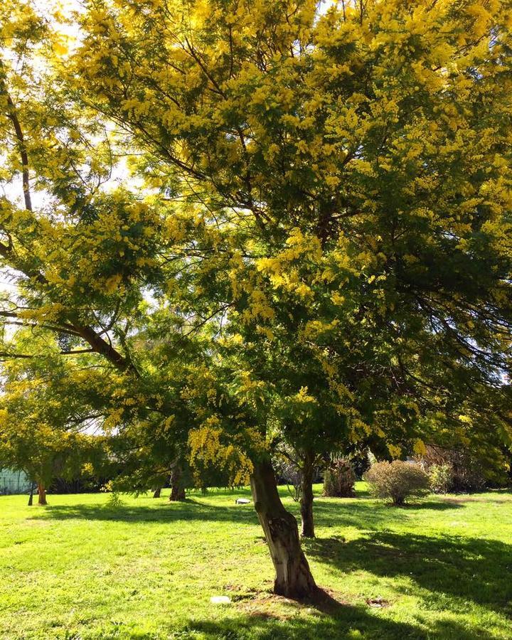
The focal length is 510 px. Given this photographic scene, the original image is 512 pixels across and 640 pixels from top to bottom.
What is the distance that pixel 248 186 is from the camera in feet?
18.7

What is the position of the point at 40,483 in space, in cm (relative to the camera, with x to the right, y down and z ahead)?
(-219, 166, 522)

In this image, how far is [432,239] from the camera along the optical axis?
4.66 metres

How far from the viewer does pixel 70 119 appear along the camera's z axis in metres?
5.88

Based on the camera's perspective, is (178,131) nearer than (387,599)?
Yes

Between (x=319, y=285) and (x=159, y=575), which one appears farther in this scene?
(x=159, y=575)

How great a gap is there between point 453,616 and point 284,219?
5.19 meters

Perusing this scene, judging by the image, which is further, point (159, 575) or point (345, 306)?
point (159, 575)

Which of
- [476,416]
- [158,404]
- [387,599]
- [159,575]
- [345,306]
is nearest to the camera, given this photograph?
[345,306]

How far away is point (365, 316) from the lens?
5484mm

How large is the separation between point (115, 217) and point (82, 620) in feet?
15.6

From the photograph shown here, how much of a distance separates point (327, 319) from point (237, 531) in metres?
9.63

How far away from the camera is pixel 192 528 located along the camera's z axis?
12844 millimetres

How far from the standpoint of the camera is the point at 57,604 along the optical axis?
673 cm

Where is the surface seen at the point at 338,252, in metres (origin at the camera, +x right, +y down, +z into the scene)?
(0.71, -0.59, 4.48)

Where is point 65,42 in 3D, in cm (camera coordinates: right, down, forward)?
(-225, -327, 607)

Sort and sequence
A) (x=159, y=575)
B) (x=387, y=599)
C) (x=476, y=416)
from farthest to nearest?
(x=159, y=575) → (x=387, y=599) → (x=476, y=416)

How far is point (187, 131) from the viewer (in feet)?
16.5

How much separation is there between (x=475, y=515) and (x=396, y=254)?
12.7m

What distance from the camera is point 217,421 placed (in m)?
4.41

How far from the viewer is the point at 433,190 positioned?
14.7 ft

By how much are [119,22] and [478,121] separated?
392cm

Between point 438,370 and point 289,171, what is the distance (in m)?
3.14
